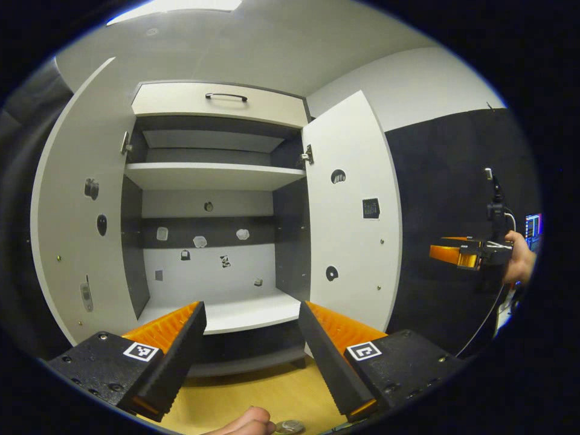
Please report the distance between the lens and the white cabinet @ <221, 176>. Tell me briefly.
Looks like 491 mm.
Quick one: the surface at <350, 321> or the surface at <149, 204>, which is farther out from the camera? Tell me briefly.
My answer is the surface at <149, 204>.
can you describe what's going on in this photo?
a white and dark grey cabinet stands with both doors open, and its shelves are empty apart from stickers on the back and doors. two black and orange gripper fingers reach in from the bottom of the view. a hand shows at the bottom edge, and another one is on the right near a second orange-tipped gripper.
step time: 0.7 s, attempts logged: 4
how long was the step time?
0.7 s
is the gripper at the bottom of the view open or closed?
it's open, with a clear gap between the two fingers.
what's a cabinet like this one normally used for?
it's for storing things on shelves and behind doors.
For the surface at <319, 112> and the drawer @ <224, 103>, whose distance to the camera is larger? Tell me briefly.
That would be the surface at <319, 112>.
